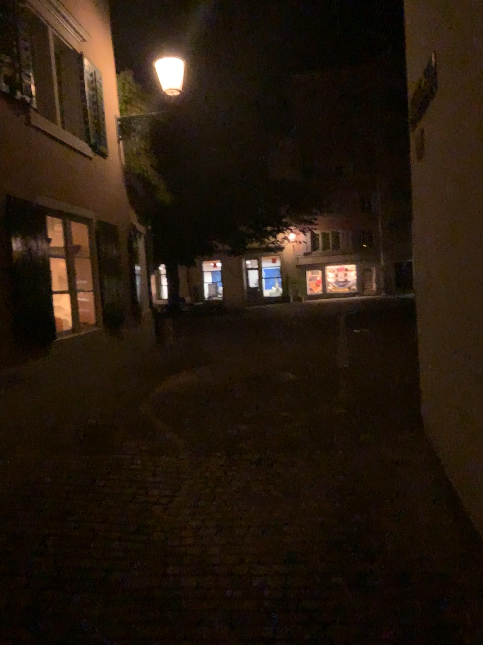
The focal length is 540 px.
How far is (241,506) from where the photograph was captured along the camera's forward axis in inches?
134

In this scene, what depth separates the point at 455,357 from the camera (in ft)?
9.82

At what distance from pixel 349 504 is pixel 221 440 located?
5.49 feet

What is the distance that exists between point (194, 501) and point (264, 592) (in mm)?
1136

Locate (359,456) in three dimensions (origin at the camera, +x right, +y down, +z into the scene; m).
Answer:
(0.90, 1.05, 4.05)

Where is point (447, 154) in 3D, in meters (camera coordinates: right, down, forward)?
(1.04, -0.81, 2.70)

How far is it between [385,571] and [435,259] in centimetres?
168

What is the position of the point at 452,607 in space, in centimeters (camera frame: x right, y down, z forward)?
(90, 123, 227)

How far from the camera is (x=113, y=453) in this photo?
4.50m

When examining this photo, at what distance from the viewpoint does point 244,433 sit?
192 inches

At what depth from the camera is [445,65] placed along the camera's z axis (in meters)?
2.55

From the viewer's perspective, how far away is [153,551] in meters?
2.97

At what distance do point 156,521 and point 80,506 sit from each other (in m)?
0.60

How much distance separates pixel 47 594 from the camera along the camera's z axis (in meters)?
2.63

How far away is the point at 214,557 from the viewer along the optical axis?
2.85m

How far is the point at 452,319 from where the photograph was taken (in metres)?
3.00

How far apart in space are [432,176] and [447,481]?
1.76 metres
